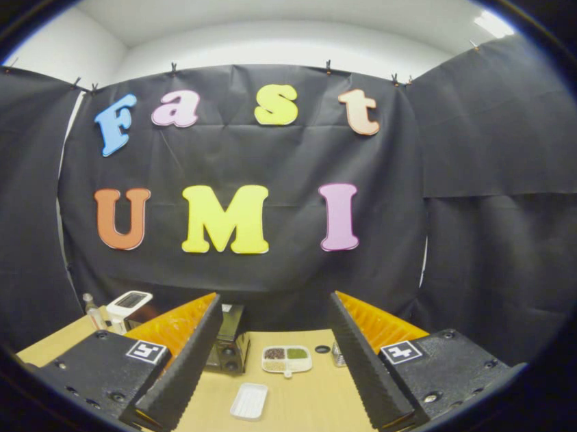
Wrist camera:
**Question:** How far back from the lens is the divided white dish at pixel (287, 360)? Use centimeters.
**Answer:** 55.5

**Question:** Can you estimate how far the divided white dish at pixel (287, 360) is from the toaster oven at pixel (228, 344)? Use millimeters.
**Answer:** 248

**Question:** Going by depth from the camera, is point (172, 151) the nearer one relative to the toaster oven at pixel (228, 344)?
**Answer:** No

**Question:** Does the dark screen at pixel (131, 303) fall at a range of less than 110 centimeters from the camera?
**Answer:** Yes

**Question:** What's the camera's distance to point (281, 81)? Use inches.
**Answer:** 33.3

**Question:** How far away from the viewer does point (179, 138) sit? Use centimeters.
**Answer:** 81.3

